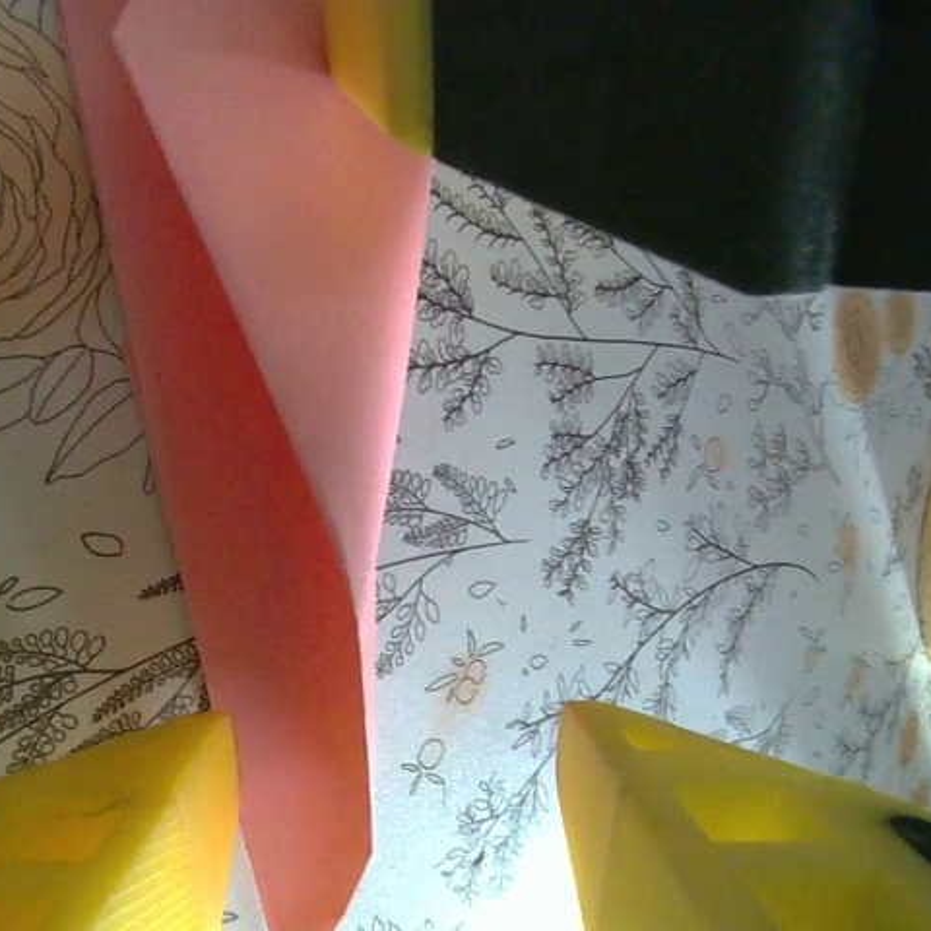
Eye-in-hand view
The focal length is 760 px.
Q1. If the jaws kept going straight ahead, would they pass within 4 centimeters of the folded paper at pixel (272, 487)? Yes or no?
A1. Yes.

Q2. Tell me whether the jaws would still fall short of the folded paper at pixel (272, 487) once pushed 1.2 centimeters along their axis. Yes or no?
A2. Yes.

